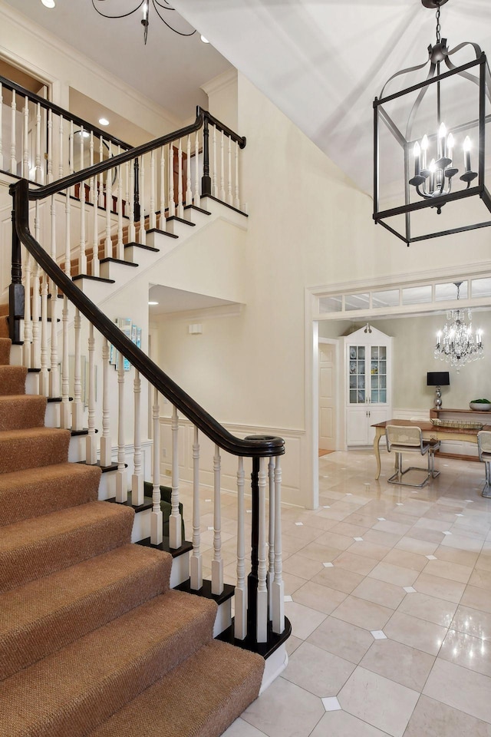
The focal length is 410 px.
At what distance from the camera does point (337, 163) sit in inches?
133

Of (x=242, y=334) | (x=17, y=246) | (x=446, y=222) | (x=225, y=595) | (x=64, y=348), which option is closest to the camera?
(x=225, y=595)

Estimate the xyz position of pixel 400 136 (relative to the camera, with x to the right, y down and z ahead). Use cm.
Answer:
(82, -123, 217)

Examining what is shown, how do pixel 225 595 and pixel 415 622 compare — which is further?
pixel 415 622

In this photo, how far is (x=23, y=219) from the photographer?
2705mm

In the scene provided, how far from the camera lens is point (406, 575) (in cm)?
312

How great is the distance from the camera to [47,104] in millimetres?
3832

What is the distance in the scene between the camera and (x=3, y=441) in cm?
206

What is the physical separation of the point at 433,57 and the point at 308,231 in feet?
9.42

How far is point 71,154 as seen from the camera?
13.7 feet

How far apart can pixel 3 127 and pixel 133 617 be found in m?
6.54

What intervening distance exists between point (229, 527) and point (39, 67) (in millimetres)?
6057

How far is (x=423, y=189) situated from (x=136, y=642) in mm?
2329

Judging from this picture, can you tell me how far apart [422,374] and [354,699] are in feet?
24.8

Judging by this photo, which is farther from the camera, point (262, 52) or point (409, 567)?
point (409, 567)

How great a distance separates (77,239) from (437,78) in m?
3.84

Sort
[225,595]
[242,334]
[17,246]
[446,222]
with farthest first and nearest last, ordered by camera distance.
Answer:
[242,334]
[446,222]
[17,246]
[225,595]

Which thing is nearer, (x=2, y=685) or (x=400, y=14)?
(x=2, y=685)

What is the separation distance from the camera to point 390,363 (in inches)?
338

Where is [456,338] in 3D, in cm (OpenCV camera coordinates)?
(372, -54, 724)

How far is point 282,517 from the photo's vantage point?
4.37 m

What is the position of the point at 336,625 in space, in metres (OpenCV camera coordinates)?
(0.55, 1.56, 2.49)

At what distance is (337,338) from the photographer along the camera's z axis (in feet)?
27.2
